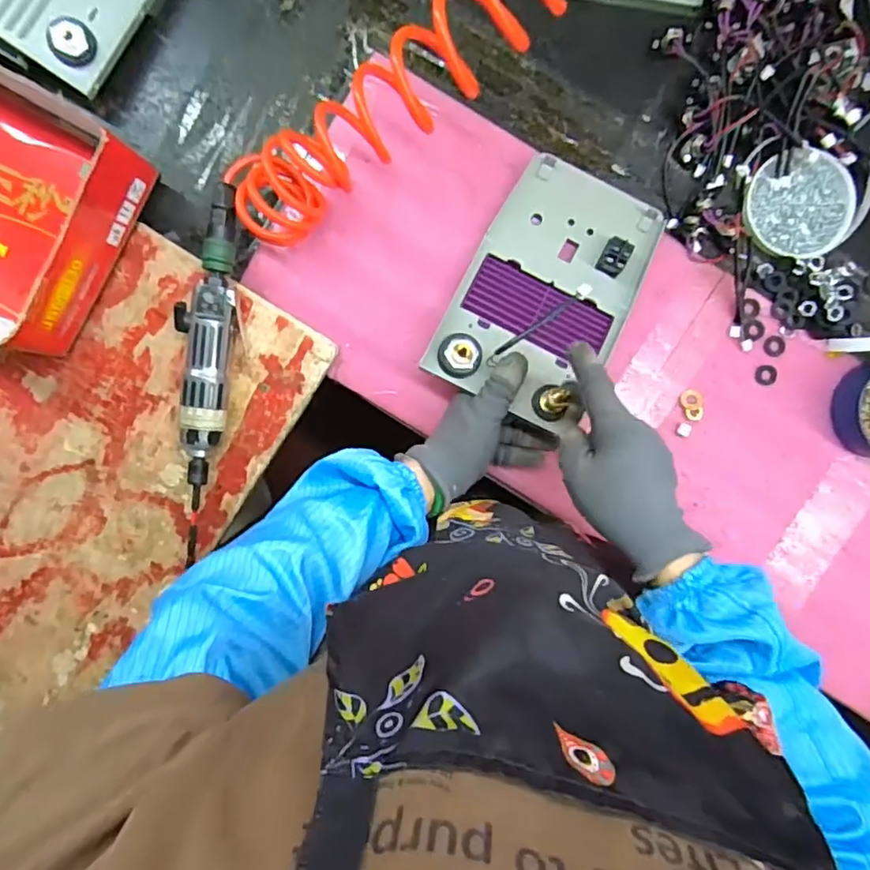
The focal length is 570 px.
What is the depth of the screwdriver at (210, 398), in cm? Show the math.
Edges: (217, 185), (195, 560)
Actual size parallel to the image plane: about 34.4 cm
Size in pixels = sqrt((217 - 195)^2 + (560 - 185)^2) = 376 px
Depth = focal length * actual size / size in pixels = 570 * 34.4 / 376 = 52.1 cm
